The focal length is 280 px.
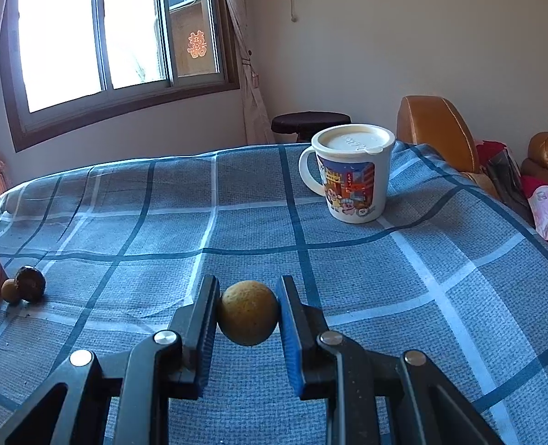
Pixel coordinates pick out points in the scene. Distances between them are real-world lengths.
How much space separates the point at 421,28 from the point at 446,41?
226 millimetres

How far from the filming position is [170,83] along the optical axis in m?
1.69

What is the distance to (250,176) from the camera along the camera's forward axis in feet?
1.32

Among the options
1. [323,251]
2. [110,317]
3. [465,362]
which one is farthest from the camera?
[323,251]

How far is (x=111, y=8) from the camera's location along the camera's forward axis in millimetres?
1105

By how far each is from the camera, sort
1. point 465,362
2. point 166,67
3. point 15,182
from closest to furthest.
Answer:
1. point 465,362
2. point 15,182
3. point 166,67

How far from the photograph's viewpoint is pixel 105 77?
3.986ft

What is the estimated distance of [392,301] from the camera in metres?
0.21

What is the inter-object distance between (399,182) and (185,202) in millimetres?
302

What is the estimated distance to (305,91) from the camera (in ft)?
7.57

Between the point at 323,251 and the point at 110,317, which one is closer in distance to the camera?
the point at 110,317

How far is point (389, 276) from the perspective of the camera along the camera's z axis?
242mm

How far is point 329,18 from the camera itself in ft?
6.17

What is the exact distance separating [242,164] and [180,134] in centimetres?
157.3

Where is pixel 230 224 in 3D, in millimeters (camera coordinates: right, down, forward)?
(-54, 3, 347)

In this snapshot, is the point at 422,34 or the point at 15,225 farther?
the point at 422,34

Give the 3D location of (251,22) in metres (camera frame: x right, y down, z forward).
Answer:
(-0.154, -1.801, 2.081)

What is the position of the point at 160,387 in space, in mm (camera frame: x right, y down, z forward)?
(-28, 44, 60)

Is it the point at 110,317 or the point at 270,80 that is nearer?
the point at 110,317

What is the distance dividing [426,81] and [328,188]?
85.86 inches

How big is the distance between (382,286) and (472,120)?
234.7cm

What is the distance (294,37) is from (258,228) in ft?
7.88

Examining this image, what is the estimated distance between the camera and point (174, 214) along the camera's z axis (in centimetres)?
37.4
